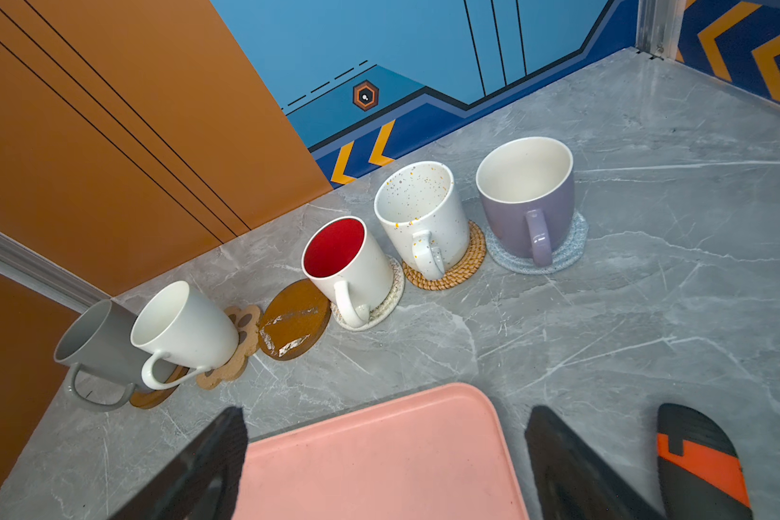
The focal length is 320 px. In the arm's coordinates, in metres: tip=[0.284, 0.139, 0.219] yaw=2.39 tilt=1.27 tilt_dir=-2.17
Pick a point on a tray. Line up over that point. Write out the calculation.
Tray: at (406, 465)
Where the gripper would land: (510, 506)
Gap right in the picture ≈ -0.079 m
Gap up in the picture ≈ 0.030 m
Picture right, in the arm's axes = (cos(yaw), sin(yaw)) = (cos(2.39), sin(2.39)) = (-0.731, 0.683)
Picture up, in the arm's axes = (-sin(yaw), cos(yaw)) = (-0.683, -0.731)
Move = gap right × picture right + gap up × picture up = -0.079 × (-0.731, 0.683) + 0.030 × (-0.683, -0.731) = (0.037, -0.076) m
Goal = tip + move = (0.284, 0.139) + (0.037, -0.076) = (0.321, 0.063) m
Distance to move = √(0.037² + (-0.076)²) = 0.085 m
Lined up before the move (within 0.02 m)? 0.085 ≥ 0.02, so no
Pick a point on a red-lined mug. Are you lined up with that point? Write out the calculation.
Red-lined mug: at (355, 287)
Where the gripper would land: (510, 506)
Gap right in the picture ≈ -0.107 m
Gap up in the picture ≈ 0.176 m
Picture right, in the arm's axes = (cos(yaw), sin(yaw)) = (cos(2.39), sin(2.39)) = (-0.731, 0.683)
Picture up, in the arm's axes = (-sin(yaw), cos(yaw)) = (-0.683, -0.731)
Move = gap right × picture right + gap up × picture up = -0.107 × (-0.731, 0.683) + 0.176 × (-0.683, -0.731) = (-0.042, -0.202) m
Goal = tip + move = (0.284, 0.139) + (-0.042, -0.202) = (0.242, -0.063) m
Distance to move = √((-0.042)² + (-0.202)²) = 0.206 m
Lined up (within 0.02 m)? 0.206 ≥ 0.02, so no
